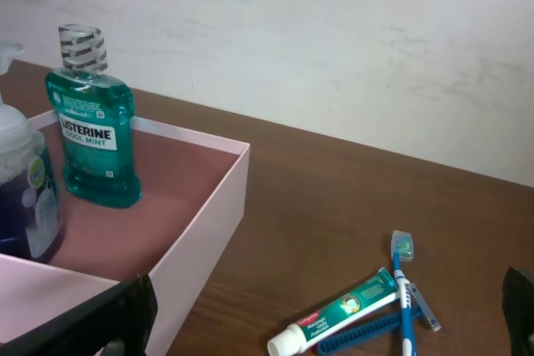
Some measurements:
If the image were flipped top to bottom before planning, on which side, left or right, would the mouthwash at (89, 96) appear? left
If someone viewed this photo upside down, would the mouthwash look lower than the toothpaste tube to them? yes
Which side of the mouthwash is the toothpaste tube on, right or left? right
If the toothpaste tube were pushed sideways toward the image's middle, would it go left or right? left
